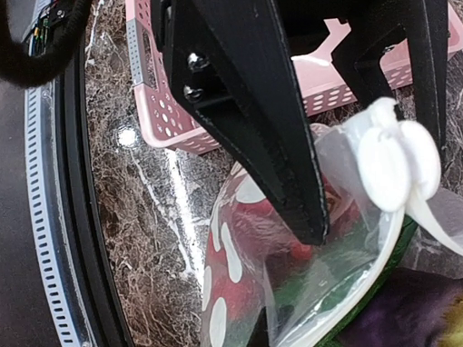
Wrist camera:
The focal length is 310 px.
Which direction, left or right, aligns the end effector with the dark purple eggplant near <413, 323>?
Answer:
right
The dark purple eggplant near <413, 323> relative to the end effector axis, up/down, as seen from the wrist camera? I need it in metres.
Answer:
down by 0.043 metres
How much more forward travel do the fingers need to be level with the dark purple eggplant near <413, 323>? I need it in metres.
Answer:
0.021 metres
